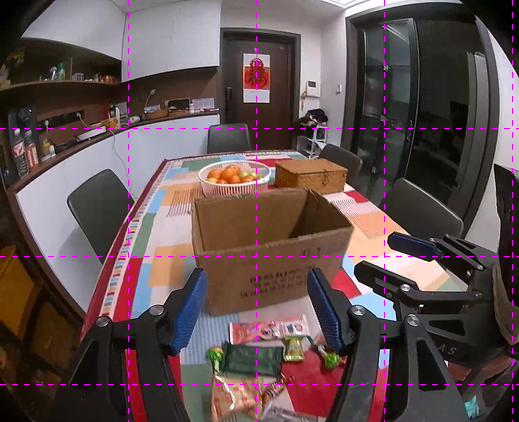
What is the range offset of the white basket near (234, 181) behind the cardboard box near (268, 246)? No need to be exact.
approximately 379 millimetres
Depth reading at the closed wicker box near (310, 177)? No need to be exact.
approximately 645 millimetres
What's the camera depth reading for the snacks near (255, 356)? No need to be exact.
approximately 244 millimetres
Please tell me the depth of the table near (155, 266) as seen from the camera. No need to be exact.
approximately 401 millimetres
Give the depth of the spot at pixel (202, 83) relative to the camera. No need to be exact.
approximately 1751 millimetres
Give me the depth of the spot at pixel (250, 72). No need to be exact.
approximately 1933 millimetres
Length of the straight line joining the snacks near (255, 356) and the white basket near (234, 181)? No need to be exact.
approximately 502 millimetres
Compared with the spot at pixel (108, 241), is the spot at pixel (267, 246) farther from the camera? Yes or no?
no
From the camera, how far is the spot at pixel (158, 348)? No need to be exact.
approximately 57 millimetres
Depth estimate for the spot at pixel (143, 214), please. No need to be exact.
approximately 564 millimetres
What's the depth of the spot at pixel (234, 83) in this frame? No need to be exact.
approximately 1981 millimetres
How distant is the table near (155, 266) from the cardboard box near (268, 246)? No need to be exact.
approximately 298 millimetres
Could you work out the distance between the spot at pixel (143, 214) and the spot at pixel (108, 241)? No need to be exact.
approximately 307 millimetres
